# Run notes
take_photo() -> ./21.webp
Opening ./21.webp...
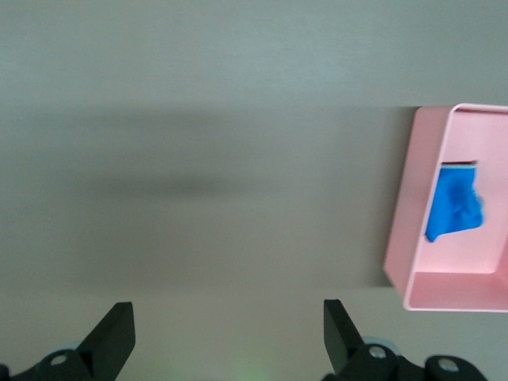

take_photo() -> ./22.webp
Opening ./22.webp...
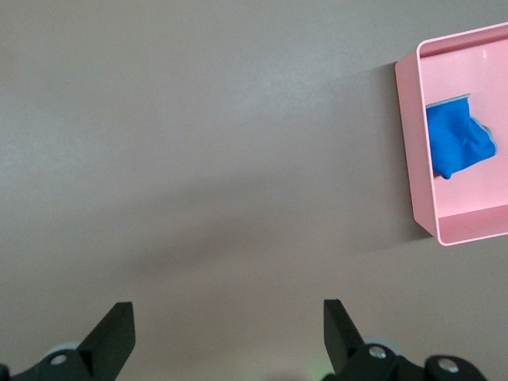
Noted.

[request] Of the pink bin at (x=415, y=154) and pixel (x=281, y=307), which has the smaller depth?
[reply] the pink bin at (x=415, y=154)
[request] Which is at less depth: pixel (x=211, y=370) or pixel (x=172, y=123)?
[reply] pixel (x=172, y=123)
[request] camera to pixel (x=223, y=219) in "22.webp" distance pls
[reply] 62.0cm
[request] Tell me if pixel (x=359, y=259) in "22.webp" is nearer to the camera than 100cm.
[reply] yes
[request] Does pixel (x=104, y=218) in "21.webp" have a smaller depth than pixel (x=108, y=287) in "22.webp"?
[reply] yes
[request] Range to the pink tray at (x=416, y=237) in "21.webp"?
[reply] 48.7cm
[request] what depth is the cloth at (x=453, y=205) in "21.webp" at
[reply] 53.5cm
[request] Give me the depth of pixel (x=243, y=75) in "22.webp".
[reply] 56.9cm
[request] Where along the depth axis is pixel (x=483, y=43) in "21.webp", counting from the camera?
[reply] 48.6cm
